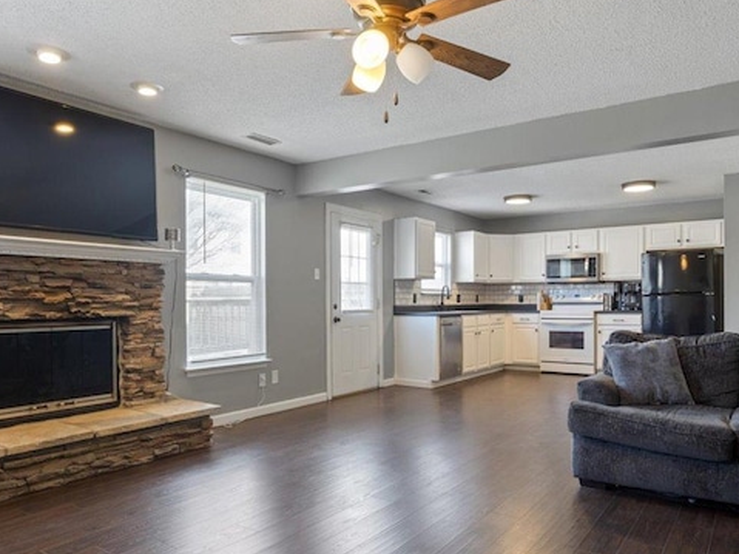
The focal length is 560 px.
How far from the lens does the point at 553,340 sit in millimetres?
8037

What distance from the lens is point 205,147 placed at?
4.81 m

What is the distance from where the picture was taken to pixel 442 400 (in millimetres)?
5951

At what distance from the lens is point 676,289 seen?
6.90 m

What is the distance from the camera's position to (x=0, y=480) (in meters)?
2.95

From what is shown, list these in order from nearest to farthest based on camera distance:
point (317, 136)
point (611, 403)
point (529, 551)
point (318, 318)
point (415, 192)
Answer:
point (529, 551) < point (611, 403) < point (317, 136) < point (318, 318) < point (415, 192)

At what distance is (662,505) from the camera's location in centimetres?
293

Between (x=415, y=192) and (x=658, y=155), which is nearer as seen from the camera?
(x=658, y=155)

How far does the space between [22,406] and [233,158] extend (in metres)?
2.65

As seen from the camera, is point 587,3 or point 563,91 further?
point 563,91

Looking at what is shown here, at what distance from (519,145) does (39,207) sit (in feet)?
11.2

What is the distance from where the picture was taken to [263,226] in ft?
17.5

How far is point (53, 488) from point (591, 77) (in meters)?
4.04

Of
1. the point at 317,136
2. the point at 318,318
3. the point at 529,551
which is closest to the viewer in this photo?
the point at 529,551

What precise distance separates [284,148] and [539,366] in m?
5.27

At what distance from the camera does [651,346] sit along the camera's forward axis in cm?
346

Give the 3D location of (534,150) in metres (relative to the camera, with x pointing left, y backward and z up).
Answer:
(-1.24, -4.27, 0.95)

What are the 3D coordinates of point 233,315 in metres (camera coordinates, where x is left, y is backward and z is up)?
(1.25, -5.10, -0.36)

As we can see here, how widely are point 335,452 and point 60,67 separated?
3.03m

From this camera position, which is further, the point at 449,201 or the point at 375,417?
the point at 449,201

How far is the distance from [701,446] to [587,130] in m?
2.28

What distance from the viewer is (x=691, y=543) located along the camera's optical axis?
245 centimetres

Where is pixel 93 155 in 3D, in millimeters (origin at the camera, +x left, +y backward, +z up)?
(1955, -3920, 860)
